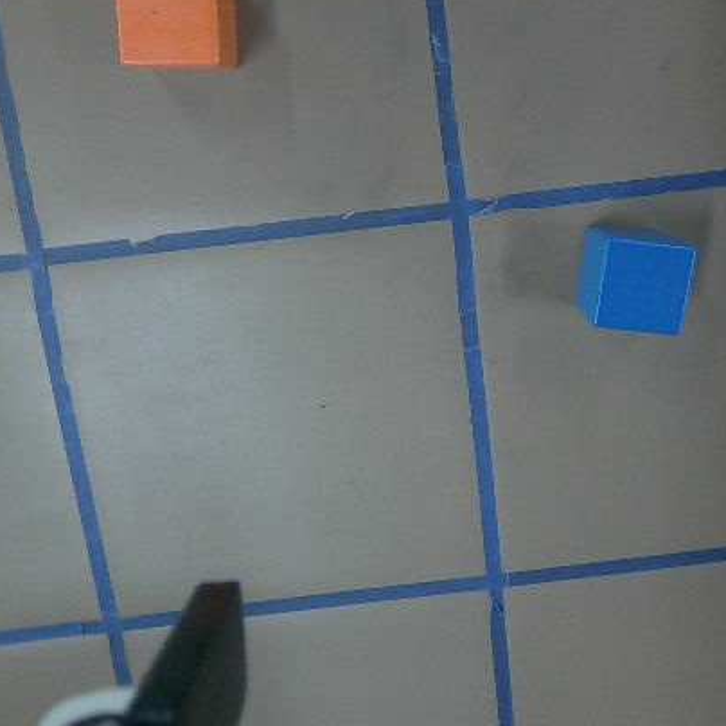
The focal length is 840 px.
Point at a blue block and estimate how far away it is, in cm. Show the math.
Location: (635, 277)
Endpoints: (580, 273), (688, 289)
Size in the image = sqrt((688 - 580)**2 + (289 - 273)**2) = 109 px
Real size ~ 6.1 cm
Depth = focal length * real size / size in the image = 840 * 6.1 / 109 = 47.0 cm
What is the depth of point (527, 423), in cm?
51.7
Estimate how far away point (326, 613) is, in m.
0.541
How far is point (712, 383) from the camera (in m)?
0.515
